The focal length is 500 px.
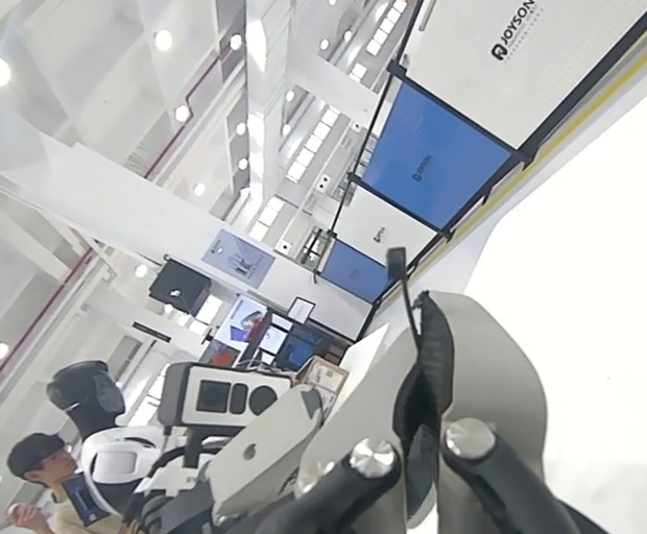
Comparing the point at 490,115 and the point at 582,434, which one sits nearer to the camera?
the point at 582,434

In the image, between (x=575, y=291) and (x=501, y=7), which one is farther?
(x=501, y=7)

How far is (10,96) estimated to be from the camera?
5107 millimetres

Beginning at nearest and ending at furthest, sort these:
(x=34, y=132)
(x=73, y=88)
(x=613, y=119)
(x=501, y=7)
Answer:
(x=613, y=119), (x=501, y=7), (x=34, y=132), (x=73, y=88)

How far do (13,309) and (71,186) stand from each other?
225.4 cm

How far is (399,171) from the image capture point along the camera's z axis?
12.330 ft

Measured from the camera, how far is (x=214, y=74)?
7065mm

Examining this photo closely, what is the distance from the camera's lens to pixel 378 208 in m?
4.353

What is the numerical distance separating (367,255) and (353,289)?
39.46 inches

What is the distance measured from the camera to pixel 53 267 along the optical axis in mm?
6454

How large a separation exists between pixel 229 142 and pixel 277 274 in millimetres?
2346

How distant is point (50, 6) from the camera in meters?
5.092

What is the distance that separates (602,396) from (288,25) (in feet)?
23.789

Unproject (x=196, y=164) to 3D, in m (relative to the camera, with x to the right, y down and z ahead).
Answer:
(-1.572, -1.339, 7.239)

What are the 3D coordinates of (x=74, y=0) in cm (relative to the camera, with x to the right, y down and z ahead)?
(-211.8, -234.8, 526.2)

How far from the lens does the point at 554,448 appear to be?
26.0 cm

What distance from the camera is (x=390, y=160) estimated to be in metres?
3.692
